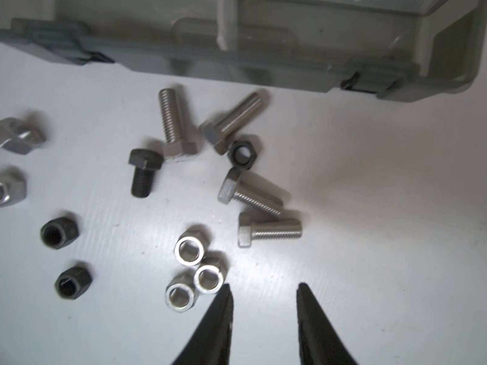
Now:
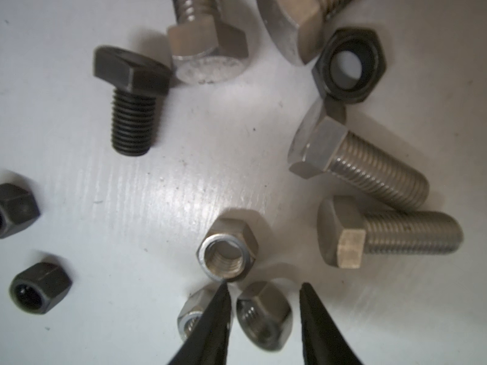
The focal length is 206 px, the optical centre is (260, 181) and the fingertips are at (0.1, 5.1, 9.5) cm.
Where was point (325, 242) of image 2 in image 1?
[236, 236]
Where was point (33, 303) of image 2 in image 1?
[69, 291]
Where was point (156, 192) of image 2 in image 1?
[151, 217]
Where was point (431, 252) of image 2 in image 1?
[287, 237]
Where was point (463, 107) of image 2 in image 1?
[299, 168]
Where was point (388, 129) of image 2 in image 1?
[267, 179]
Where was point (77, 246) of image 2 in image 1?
[100, 254]
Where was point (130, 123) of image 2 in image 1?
[141, 182]
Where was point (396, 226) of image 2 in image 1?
[269, 225]
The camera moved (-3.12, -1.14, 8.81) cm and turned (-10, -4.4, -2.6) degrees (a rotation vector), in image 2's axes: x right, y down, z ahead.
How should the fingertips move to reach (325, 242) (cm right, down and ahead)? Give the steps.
In image 1: (236, 236)
Lens distortion: small
Without the rotation = (236, 236) rotated by (10, 4.4, 2.6) degrees = (251, 198)
Shift in x = 251 - 325 = -74 px
Pixels from centre = 251 - 260 = -9 px
Depth = (focal length * move right - pixels from centre * move ahead) / shift = (206 * (-3.12) - (-9) * 8.81) / (-74) = (-642.72 - (-79.29)) / (-74) = -563.43 / (-74) = 7.6 cm
Right of the camera ~ 2.4 cm
Down from the camera ~ 2.1 cm
Offset = (right, down, depth) - fingertips = (2.4, 2.1, 7.6) - (0.1, 5.1, 9.5) = (2.3, -3.0, -1.9) cm
Between the fingers? no
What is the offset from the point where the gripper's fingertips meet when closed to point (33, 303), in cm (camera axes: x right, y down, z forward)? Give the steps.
In image 1: (69, 291)
Lens distortion: small
Without the rotation = (69, 291) rotated by (10, 4.4, 2.6) degrees = (104, 236)
Shift in x = 104 - 33 = 71 px
Pixels from centre = 104 - 260 = -156 px
Depth = (focal length * move right - pixels from centre * move ahead) / shift = (206 * (-3.12) - (-156) * 8.81) / 71 = (-642.72 - (-1374.36)) / 71 = 731.64 / 71 = 10.3 cm
Right of the camera ~ -11.4 cm
Down from the camera ~ 5.7 cm
Offset = (right, down, depth) - fingertips = (-11.4, 5.7, 10.3) - (0.1, 5.1, 9.5) = (-11.5, 0.6, 0.8) cm
Between the fingers? no
